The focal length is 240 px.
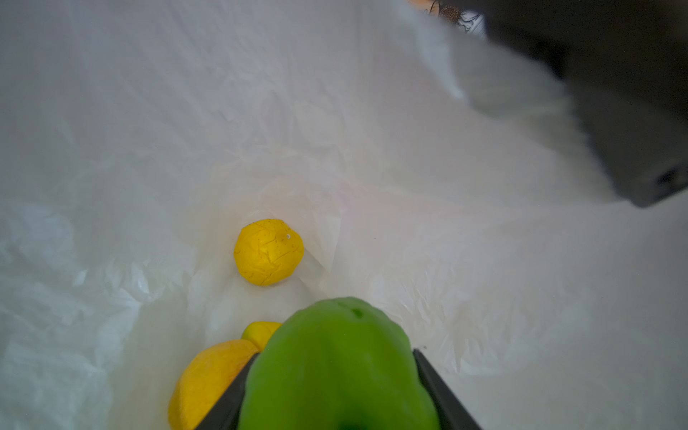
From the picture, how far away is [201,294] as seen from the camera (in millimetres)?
236

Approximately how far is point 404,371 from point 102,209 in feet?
0.991

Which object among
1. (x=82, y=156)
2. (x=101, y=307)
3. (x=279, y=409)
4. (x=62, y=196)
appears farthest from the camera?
(x=82, y=156)

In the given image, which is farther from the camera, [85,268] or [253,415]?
[85,268]

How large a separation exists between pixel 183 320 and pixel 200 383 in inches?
3.14

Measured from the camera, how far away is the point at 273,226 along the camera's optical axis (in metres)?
0.236

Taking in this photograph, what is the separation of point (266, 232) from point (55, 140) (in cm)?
24.0

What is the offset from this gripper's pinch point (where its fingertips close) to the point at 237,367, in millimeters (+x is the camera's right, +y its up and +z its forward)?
(-69, -39, 68)

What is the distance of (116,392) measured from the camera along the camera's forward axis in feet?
0.569

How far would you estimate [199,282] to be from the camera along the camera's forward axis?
0.794 feet

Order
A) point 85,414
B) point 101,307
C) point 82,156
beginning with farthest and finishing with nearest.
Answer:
point 82,156, point 101,307, point 85,414

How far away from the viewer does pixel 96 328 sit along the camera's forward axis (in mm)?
187

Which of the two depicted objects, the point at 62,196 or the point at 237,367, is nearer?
the point at 237,367

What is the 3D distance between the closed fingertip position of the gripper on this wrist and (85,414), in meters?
0.194

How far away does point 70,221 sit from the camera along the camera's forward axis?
0.706ft

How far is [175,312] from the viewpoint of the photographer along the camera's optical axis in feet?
0.715

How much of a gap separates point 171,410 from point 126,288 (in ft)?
0.351

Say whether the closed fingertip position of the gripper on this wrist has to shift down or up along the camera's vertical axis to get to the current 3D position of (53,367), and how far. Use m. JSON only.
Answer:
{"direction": "down", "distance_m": 0.040}

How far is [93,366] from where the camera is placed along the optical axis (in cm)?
17.5

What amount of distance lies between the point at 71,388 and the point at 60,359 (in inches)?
0.82

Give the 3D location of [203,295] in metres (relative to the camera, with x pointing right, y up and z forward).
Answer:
(-0.132, -0.065, 0.237)

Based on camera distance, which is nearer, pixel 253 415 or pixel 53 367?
pixel 253 415

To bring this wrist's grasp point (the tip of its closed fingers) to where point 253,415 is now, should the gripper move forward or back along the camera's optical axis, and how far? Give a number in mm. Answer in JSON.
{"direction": "back", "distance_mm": 32}

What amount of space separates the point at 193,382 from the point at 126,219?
17.5cm

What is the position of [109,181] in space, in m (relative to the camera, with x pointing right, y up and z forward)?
(-0.239, 0.043, 0.251)

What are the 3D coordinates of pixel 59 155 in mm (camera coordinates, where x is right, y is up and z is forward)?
(-278, 65, 241)

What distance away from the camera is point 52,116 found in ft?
0.850
